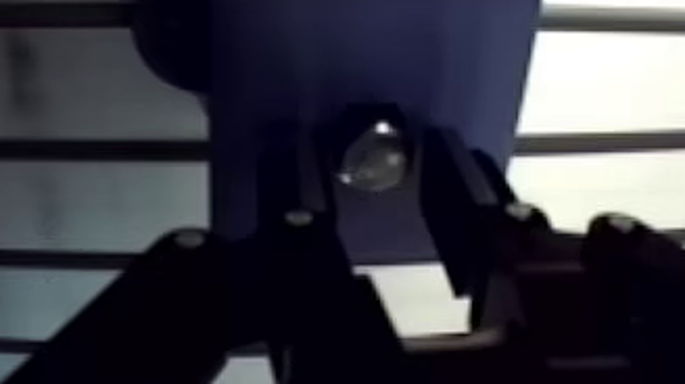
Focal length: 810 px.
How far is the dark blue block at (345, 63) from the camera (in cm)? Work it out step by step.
Actual size ~ 7.2 cm
Endpoints: (211, 68), (526, 58)
Apparent size = sqrt((526 - 211)**2 + (68 - 58)**2) = 315 px
Distance from the camera = focal length * actual size / apparent size = 810 * 7.2 / 315 = 18.5 cm
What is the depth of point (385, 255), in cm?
19.8
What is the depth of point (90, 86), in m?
0.256
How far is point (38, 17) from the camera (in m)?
0.251
